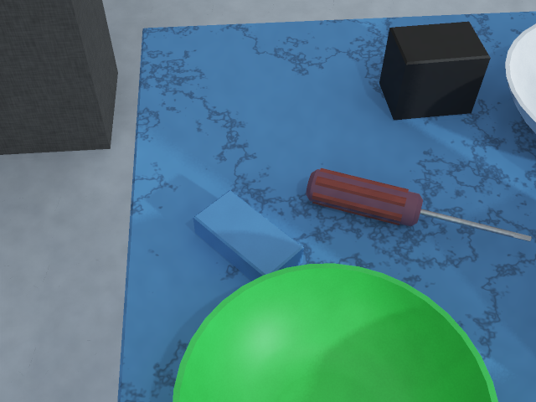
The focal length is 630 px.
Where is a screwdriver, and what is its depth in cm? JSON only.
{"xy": [379, 201], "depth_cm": 38.1}
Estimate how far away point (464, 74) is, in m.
0.428
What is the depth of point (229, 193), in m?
0.386
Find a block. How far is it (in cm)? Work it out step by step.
Location: (246, 237)
Opposite edges: (229, 261), (266, 218)
Apparent span = sqrt((266 - 229)**2 + (261 - 218)**2) = 57 px
Actual span ~ 3.3 cm
Depth = focal length * actual span / apparent span = 630 * 3.3 / 57 = 36.5 cm
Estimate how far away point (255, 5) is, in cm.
220.8
